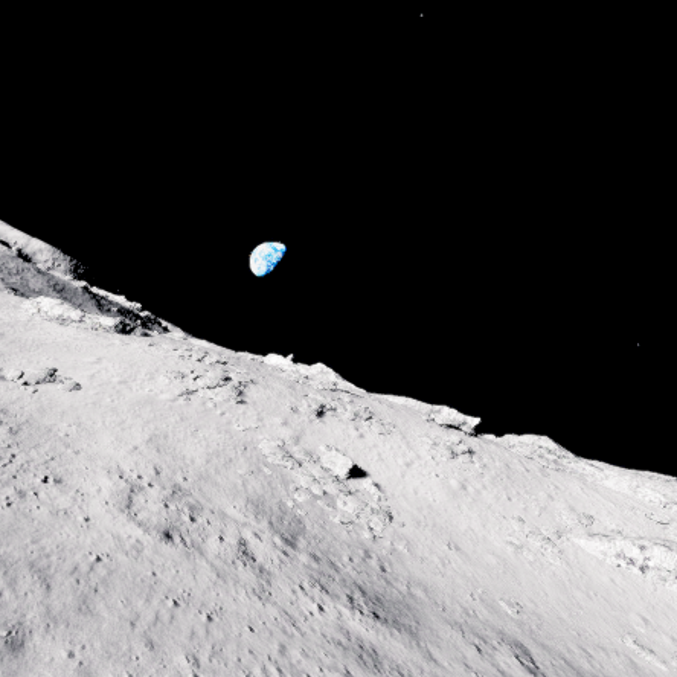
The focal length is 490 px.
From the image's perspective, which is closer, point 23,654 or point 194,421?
point 23,654

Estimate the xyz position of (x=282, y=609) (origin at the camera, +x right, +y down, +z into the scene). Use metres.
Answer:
(-1.96, 9.76, 17.55)

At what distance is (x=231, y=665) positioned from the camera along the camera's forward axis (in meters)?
13.6

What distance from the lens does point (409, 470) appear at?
123 ft

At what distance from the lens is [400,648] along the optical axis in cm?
1770

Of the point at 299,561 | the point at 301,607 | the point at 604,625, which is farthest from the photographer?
the point at 604,625

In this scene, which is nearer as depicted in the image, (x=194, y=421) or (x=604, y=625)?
(x=604, y=625)

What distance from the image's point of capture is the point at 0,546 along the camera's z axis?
1541 centimetres

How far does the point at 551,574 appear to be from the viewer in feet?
97.0

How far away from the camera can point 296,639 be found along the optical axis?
15921 mm

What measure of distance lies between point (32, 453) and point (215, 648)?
14799mm

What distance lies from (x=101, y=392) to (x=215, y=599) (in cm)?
2289

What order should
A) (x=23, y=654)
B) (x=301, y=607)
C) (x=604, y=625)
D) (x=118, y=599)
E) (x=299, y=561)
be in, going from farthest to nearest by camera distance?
(x=604, y=625)
(x=299, y=561)
(x=301, y=607)
(x=118, y=599)
(x=23, y=654)

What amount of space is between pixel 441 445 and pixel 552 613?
58.9ft

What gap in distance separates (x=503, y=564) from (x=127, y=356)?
116ft

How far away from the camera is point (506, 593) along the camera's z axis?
26337mm

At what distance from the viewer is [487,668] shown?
60.7 feet

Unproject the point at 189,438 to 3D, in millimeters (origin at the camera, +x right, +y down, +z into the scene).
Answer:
(-9480, 6504, 31705)

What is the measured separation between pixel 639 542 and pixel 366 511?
66.3 feet

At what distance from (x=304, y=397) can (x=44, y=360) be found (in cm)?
2094

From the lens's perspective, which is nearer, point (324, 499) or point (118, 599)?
point (118, 599)

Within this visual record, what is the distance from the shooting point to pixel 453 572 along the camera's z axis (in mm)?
26722

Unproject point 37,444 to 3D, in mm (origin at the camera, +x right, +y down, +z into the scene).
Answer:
(-14964, 5357, 24923)
